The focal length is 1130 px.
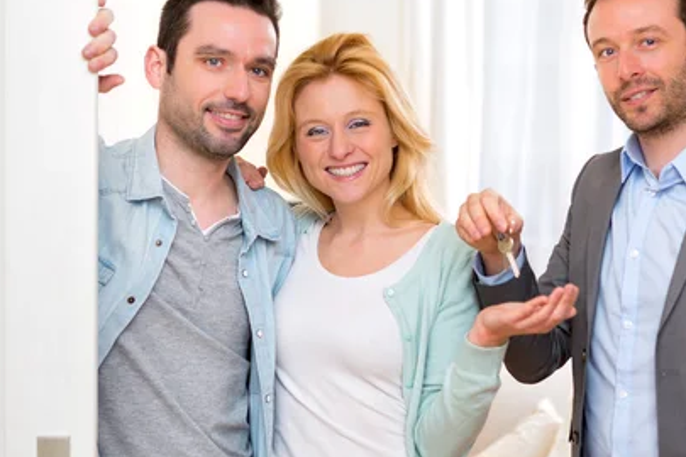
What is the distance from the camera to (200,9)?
203 cm

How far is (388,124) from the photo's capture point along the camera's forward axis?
213cm

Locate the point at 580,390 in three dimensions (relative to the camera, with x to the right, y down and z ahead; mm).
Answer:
(386, 263, 1823)

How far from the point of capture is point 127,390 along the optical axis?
1.83 meters

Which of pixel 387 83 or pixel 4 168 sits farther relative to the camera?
pixel 387 83

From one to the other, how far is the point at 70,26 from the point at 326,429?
782 millimetres

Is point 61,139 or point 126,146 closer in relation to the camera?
point 61,139

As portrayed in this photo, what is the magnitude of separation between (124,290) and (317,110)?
524 mm

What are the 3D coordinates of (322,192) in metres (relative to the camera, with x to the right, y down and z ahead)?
(-0.04, -0.07, 2.18)

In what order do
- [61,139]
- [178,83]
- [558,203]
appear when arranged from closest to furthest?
[61,139], [178,83], [558,203]

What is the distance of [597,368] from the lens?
5.94 ft

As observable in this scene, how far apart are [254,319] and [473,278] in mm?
381

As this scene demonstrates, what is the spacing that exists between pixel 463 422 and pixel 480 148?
9.23 feet

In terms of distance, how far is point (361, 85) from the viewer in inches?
83.0

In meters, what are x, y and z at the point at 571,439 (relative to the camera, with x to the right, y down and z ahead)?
(0.37, 0.34, 1.82)

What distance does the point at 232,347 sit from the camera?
1.91 m

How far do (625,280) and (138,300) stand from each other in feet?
2.54

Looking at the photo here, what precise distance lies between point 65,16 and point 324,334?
2.21 ft

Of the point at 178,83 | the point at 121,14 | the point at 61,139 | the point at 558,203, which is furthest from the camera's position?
the point at 558,203

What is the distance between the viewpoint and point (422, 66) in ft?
14.8

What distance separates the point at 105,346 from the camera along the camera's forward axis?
71.5 inches

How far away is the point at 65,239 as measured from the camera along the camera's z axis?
1.69 meters

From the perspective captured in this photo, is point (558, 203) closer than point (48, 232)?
No
